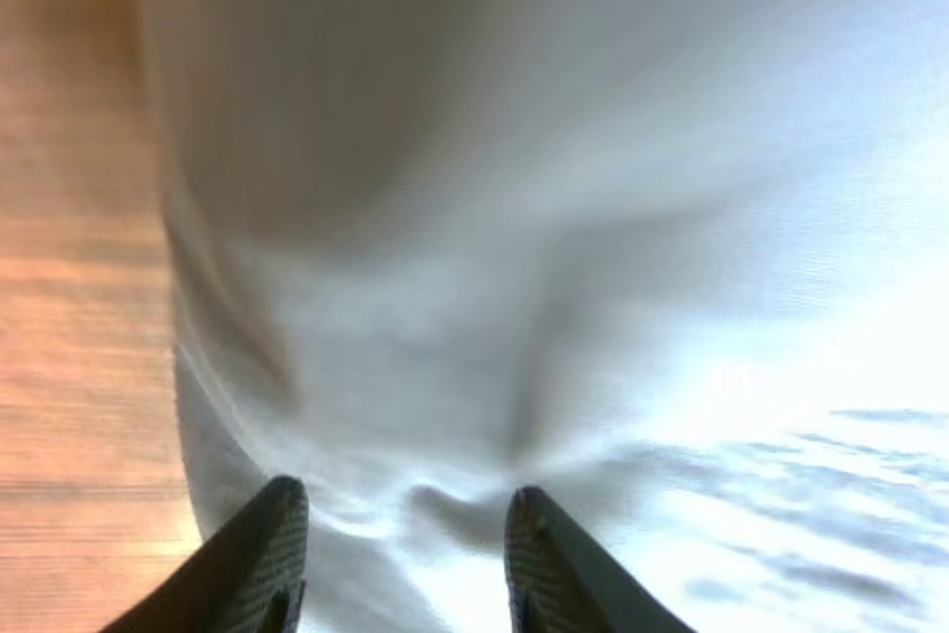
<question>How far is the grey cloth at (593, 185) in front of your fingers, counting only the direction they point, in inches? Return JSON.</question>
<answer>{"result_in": 1.6}</answer>
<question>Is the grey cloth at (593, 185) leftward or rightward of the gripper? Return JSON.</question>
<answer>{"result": "right"}</answer>
